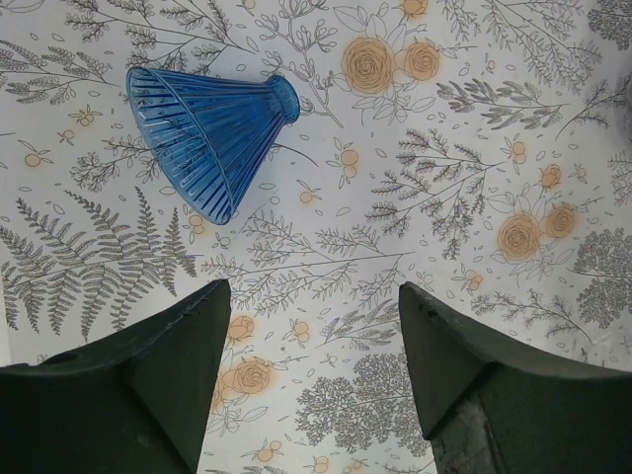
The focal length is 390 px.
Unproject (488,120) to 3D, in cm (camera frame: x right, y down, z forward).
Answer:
(13.2, -9.2, 29.4)

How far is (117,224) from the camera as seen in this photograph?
0.839 feet

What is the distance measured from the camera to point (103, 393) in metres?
0.062

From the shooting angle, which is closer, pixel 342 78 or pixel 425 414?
pixel 425 414

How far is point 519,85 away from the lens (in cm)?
29.5

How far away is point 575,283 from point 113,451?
36.9 centimetres

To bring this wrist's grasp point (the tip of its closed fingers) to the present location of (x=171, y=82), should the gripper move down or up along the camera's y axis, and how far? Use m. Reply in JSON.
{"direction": "up", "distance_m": 0.094}

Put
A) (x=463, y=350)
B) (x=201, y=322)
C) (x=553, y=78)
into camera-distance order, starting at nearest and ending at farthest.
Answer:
(x=463, y=350) → (x=201, y=322) → (x=553, y=78)

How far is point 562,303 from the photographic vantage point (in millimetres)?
331

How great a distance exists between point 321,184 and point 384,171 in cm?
4.9

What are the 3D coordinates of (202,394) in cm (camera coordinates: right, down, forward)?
(-3.5, 4.7, 11.6)

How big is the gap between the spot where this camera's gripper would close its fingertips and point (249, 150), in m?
0.096

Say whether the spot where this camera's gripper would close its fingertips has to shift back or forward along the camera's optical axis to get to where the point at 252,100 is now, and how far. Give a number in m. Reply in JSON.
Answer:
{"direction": "forward", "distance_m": 0.067}

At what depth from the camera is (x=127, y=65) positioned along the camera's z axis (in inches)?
9.59

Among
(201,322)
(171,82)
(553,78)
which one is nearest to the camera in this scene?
(201,322)

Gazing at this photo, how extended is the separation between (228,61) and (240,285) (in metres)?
0.153

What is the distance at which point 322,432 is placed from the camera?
305 mm

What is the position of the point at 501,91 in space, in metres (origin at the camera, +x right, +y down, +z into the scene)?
(0.141, -0.115, 0.293)

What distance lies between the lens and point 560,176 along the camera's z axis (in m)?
0.313

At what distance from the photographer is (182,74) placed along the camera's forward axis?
0.195 meters

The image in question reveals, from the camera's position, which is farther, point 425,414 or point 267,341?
point 267,341

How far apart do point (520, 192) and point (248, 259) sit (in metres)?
0.222

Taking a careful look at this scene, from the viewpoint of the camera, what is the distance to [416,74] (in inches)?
10.98

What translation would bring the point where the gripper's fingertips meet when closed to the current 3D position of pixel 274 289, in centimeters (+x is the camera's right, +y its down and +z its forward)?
(-3.0, 1.7, 13.2)

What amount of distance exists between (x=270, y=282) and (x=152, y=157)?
117mm

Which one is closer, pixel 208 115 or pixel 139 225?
pixel 208 115
